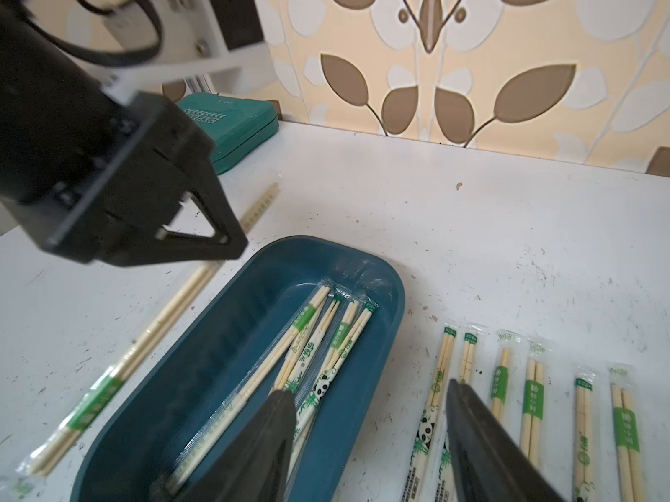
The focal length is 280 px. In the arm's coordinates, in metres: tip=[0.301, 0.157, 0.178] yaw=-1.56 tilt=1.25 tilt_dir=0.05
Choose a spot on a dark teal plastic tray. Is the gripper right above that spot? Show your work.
Dark teal plastic tray: at (145, 434)
Spot straight below the gripper: (388, 484)
Offset right in the image ≈ -0.190 m
Offset up in the image ≈ 0.024 m
Image right, in the arm's axes = (cos(yaw), sin(yaw)) = (cos(-1.56), sin(-1.56)) = (0.011, -1.000)
Image up, in the arm's axes = (-sin(yaw), cos(yaw)) = (1.000, 0.011)
Move = offset right × image right + offset up × image up = -0.190 × (0.011, -1.000) + 0.024 × (1.000, 0.011) = (0.022, 0.190) m
Target = tip + move = (0.301, 0.157) + (0.022, 0.190) = (0.323, 0.347) m
Distance to move = √(0.022² + 0.190²) = 0.191 m
Lined up (within 0.02 m)? 0.191 ≥ 0.02, so no
